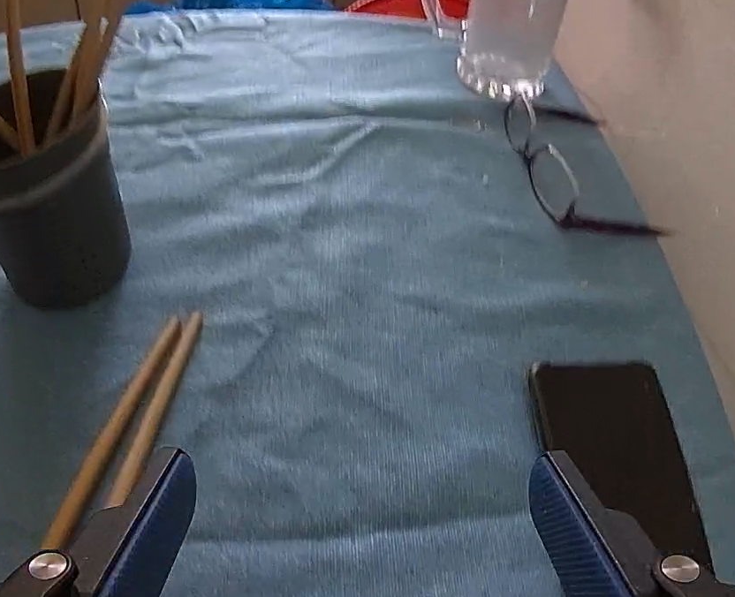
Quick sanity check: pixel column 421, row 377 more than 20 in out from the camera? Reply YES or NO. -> NO
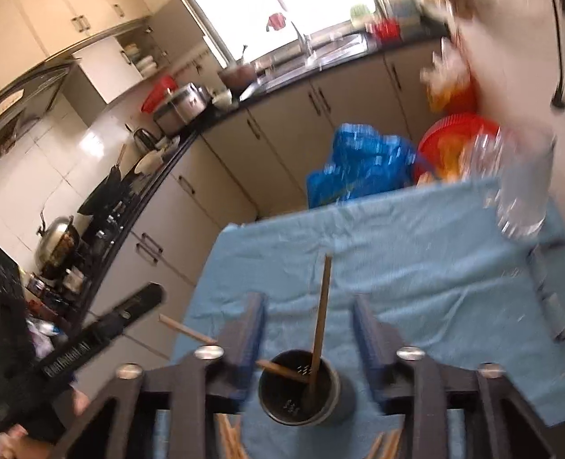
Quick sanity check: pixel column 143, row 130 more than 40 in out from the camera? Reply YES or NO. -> YES
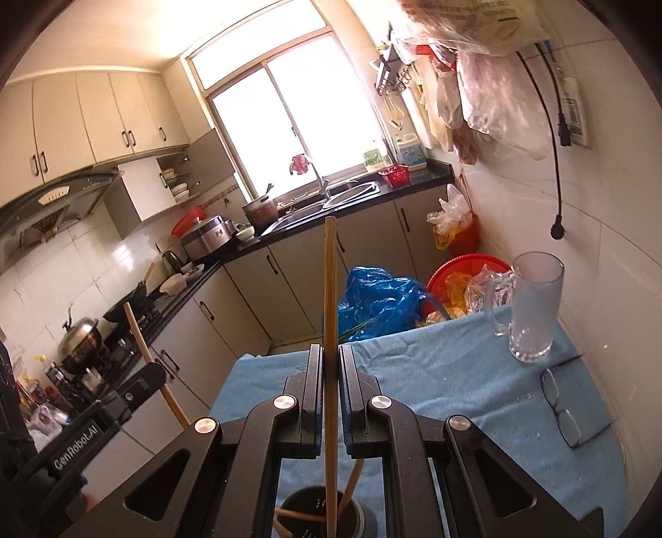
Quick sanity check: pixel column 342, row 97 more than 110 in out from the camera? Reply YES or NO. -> NO
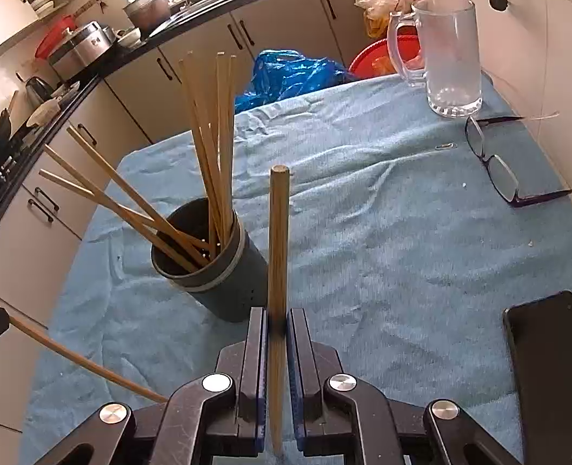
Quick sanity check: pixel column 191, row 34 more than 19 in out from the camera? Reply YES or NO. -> YES
